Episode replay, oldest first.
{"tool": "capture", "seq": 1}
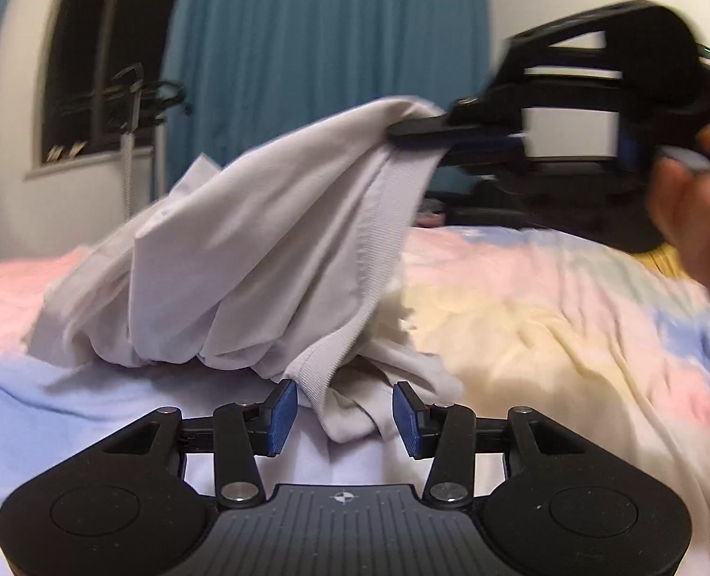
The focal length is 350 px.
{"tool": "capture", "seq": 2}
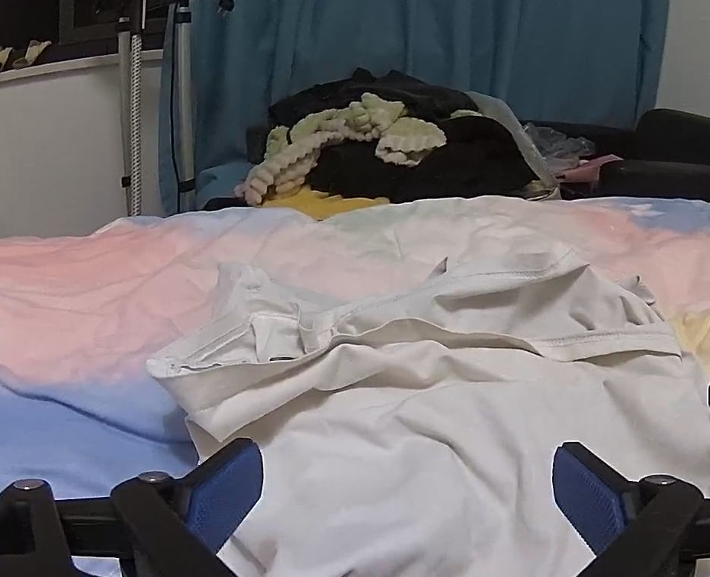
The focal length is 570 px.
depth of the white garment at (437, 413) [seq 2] 0.294 meters
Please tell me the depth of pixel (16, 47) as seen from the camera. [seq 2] 1.461 meters
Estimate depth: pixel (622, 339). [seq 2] 0.347 meters
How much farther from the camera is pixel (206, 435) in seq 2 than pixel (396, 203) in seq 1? 0.126 meters
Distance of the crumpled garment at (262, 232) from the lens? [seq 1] 0.145 meters
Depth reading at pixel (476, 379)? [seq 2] 0.331 meters
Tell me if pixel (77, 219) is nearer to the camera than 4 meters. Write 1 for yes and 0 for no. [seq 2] 1
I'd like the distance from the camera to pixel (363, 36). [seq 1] 1.386 meters
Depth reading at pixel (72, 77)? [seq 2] 1.456 meters
